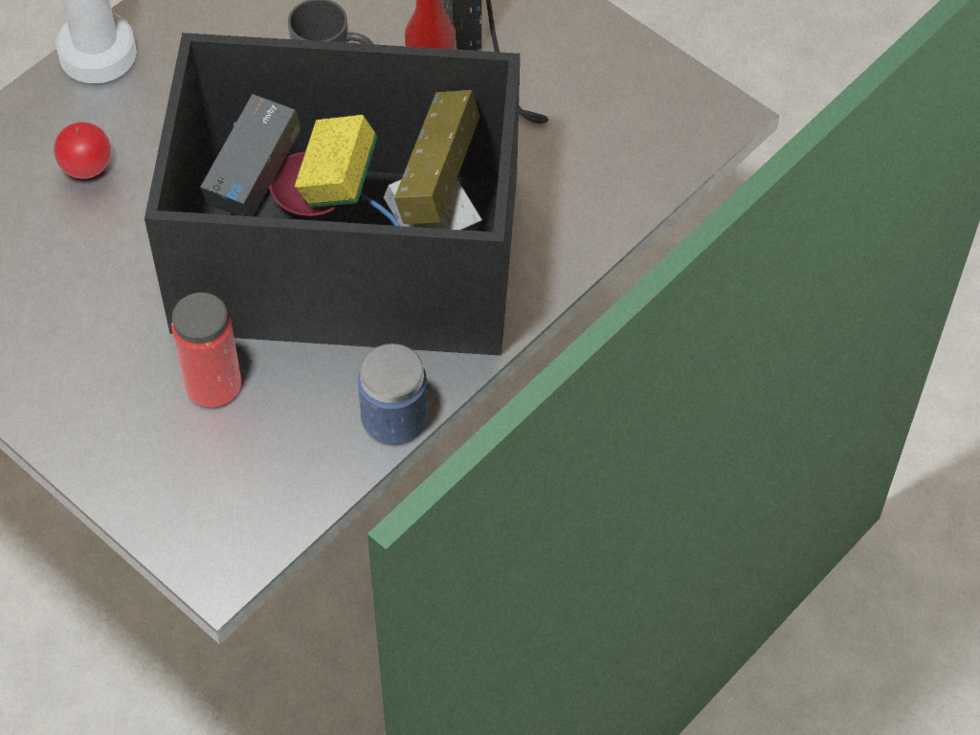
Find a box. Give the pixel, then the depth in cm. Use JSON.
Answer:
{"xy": [437, 157], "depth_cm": 229.6}

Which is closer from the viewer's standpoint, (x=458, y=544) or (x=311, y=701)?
(x=458, y=544)

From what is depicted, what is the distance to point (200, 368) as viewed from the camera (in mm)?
2287

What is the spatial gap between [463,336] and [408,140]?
0.265 m

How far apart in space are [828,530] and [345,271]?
0.897 metres

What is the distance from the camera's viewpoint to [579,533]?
1.987 m

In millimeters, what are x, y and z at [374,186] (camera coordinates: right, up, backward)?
(-138, 217, -2525)

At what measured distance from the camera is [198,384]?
2315 mm

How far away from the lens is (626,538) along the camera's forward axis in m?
2.118

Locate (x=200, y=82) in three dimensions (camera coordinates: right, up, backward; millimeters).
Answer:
(-332, 326, -2420)

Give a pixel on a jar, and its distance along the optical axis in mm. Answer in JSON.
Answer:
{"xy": [206, 349], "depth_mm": 2256}

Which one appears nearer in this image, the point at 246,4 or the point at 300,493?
the point at 300,493

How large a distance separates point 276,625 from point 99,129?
818mm

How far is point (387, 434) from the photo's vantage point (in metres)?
2.312

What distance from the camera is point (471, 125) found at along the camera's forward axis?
2371mm

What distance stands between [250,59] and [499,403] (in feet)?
3.083

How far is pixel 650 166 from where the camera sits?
8.356 ft

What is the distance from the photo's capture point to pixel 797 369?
7.344 feet

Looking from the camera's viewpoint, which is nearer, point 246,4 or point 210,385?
point 210,385
